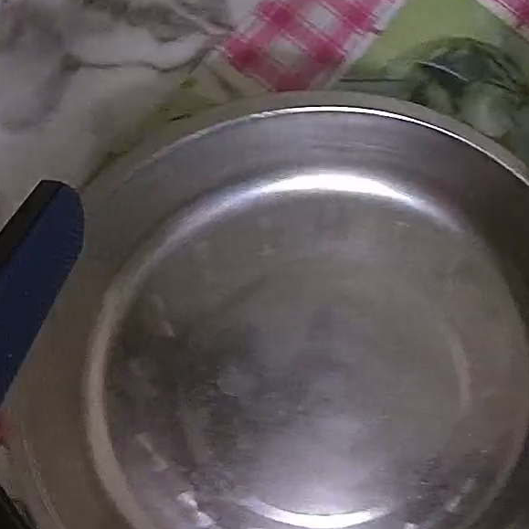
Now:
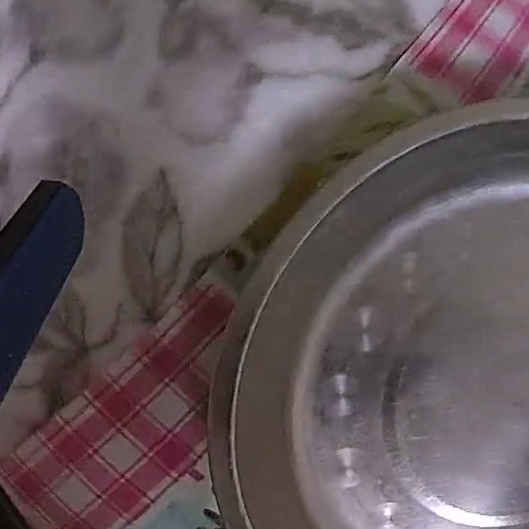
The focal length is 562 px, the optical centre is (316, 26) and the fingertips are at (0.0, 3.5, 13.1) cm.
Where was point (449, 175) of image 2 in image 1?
[241, 166]
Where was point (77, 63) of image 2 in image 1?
out of view
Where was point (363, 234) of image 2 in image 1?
[151, 221]
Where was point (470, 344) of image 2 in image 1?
[273, 337]
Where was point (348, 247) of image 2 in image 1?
[136, 233]
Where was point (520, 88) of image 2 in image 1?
[335, 82]
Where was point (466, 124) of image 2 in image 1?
[253, 114]
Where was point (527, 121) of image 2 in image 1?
[321, 112]
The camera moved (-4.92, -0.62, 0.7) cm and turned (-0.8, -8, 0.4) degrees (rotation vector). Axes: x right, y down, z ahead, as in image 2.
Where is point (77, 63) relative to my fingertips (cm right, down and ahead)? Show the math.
In image 1: out of view, so can't triangulate
Depth ≈ 23.5 cm
Right of the camera ≈ -10.7 cm
Down from the camera ≈ 1.7 cm
Offset = (right, down, depth) - fingertips = (-10.7, 1.7, 23.5) - (0.0, 3.5, 13.1) = (-10.7, -1.8, 10.4) cm
Between the fingers? no
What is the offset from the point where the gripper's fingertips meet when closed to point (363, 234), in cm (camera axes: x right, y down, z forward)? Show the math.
In image 1: (151, 221)
Lens distortion: too large to triangulate
Depth ≈ 19.5 cm
Right of the camera ≈ 1.7 cm
Down from the camera ≈ 7.6 cm
Offset = (right, down, depth) - fingertips = (1.7, 7.6, 19.5) - (0.0, 3.5, 13.1) = (1.7, 4.1, 6.4) cm
Between the fingers? no
